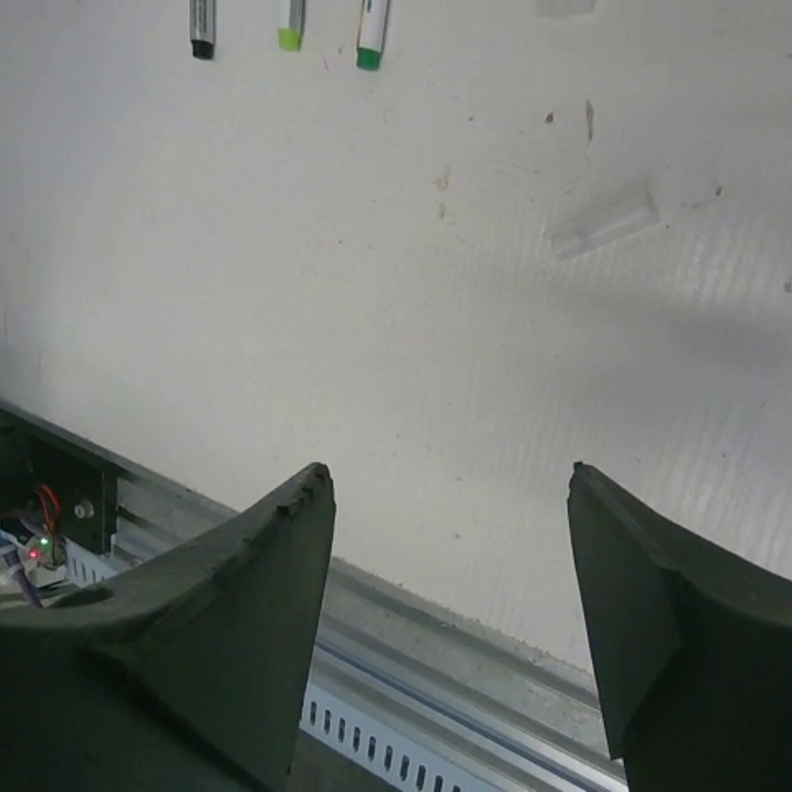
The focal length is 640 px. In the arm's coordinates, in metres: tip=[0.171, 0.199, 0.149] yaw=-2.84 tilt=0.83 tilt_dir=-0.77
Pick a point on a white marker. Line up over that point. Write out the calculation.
White marker: at (373, 42)
Where the gripper would land: (604, 392)
Gap right in the picture ≈ -0.105 m
Gap up in the picture ≈ 0.148 m
Picture right, in the arm's axes = (cos(yaw), sin(yaw)) = (cos(-2.84), sin(-2.84)) = (-0.955, -0.297)
Picture up, in the arm's axes = (-sin(yaw), cos(yaw)) = (0.297, -0.955)
Move = gap right × picture right + gap up × picture up = -0.105 × (-0.955, -0.297) + 0.148 × (0.297, -0.955) = (0.144, -0.110) m
New position = tip + move = (0.171, 0.199) + (0.144, -0.110) = (0.315, 0.089) m
Distance to move = √(0.144² + (-0.110)²) = 0.181 m
Lined up before moving (within 0.02 m)? 0.181 ≥ 0.02, so no
